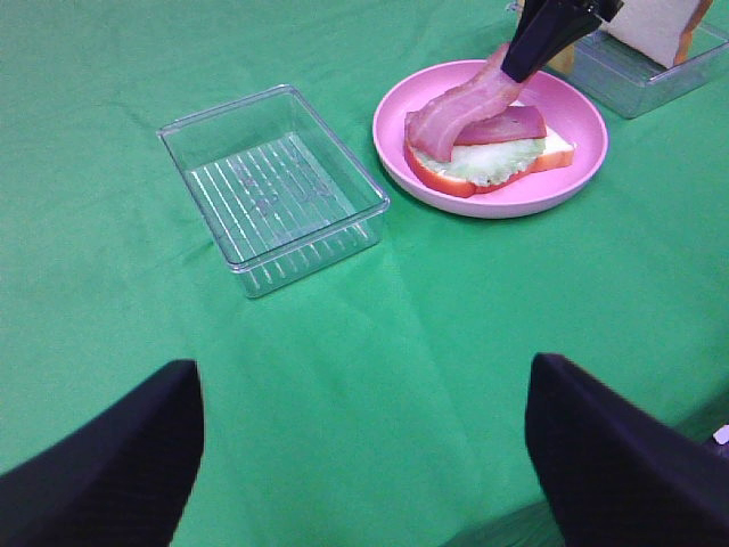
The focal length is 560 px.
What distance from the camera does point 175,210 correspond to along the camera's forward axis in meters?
0.503

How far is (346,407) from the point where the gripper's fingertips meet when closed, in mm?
267

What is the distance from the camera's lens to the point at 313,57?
661 mm

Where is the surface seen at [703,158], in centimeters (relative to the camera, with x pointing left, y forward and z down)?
(-31.6, 52.5, -8.3)

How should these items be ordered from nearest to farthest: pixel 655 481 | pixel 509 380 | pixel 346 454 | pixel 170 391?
pixel 655 481 < pixel 170 391 < pixel 346 454 < pixel 509 380

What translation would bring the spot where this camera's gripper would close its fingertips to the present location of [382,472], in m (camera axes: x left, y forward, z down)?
(-0.012, 0.228, 0.107)

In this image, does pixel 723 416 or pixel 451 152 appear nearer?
pixel 723 416

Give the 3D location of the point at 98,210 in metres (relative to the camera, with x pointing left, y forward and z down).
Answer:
(0.236, 0.506, -0.034)

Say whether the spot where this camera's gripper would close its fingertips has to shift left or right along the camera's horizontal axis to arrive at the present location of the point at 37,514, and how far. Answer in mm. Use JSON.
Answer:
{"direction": "left", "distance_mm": 38}

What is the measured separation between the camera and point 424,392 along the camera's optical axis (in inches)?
15.04

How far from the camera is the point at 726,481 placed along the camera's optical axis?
73 mm

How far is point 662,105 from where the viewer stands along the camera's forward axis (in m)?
0.578

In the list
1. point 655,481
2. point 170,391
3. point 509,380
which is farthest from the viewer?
point 509,380

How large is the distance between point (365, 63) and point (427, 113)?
0.181 m

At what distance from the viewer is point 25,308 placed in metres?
0.439

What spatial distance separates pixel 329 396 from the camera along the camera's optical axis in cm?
38.3

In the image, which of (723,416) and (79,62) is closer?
(723,416)

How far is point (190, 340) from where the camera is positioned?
0.415m

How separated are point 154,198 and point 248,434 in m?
0.250

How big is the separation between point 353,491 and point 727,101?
536 millimetres

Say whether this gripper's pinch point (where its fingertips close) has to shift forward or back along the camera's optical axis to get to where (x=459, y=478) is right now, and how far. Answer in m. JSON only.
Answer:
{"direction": "forward", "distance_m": 0.225}

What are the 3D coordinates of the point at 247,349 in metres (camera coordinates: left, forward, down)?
(0.083, 0.408, 0.073)

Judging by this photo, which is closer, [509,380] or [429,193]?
[509,380]

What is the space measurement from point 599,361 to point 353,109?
347mm

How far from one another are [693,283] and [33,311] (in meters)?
0.506

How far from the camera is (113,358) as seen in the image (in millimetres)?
407

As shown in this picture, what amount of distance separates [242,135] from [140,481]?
19.09 inches
